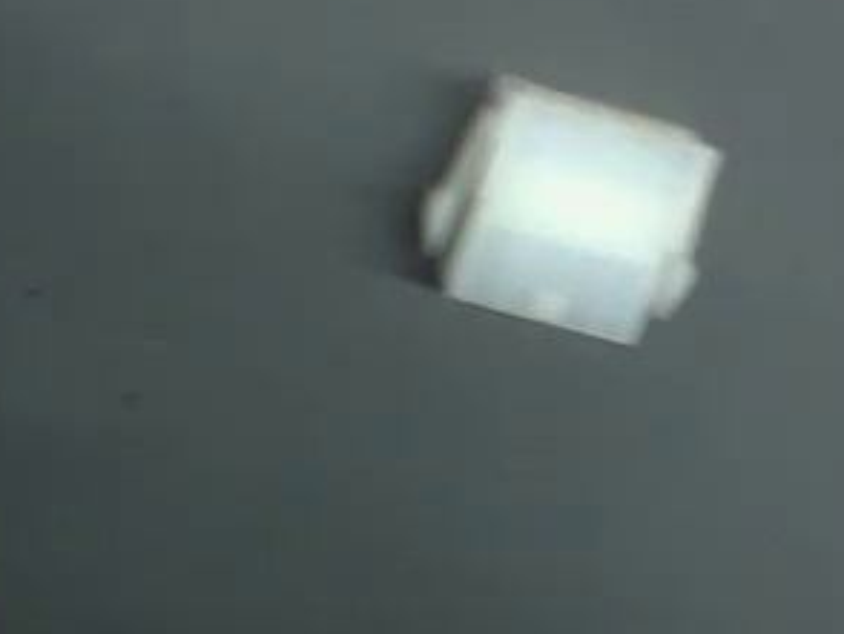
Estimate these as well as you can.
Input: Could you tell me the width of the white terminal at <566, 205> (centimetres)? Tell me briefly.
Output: Looks like 2.9 cm.
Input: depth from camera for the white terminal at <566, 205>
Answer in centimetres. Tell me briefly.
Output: About 19.4 cm.
